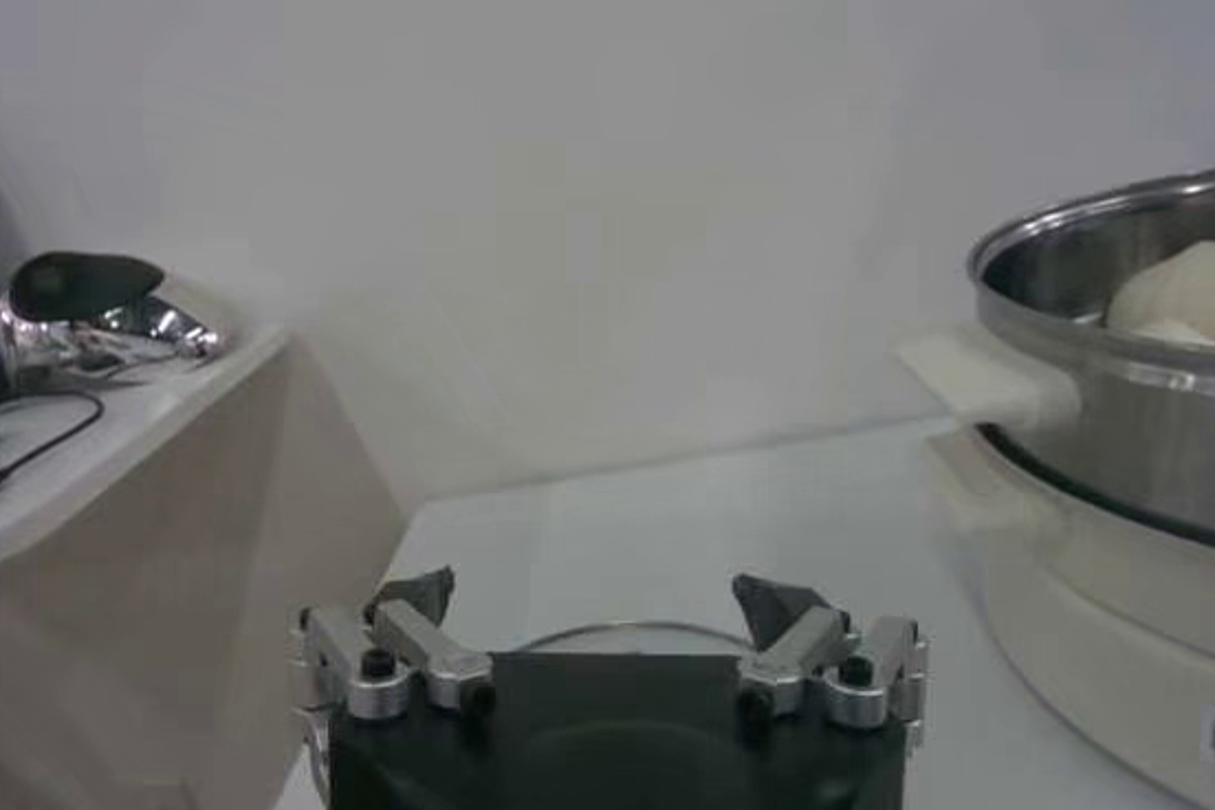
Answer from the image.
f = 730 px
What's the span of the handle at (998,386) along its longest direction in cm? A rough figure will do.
8 cm
